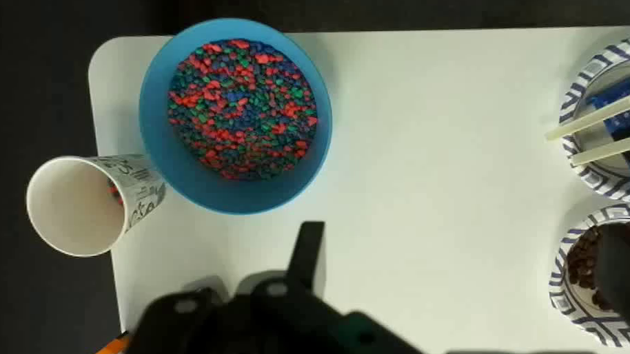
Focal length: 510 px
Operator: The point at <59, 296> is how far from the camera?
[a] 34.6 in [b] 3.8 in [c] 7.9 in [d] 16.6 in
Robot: [a] 34.6 in
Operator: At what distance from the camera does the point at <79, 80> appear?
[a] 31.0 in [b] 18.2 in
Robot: [a] 31.0 in
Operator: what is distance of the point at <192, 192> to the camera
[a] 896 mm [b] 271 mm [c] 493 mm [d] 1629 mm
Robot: [c] 493 mm
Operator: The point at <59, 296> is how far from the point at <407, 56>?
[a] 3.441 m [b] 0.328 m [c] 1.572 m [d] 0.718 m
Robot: [d] 0.718 m
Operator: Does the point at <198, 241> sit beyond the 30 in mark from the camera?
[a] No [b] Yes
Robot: [a] No
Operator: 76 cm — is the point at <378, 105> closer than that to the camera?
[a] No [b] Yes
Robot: [b] Yes
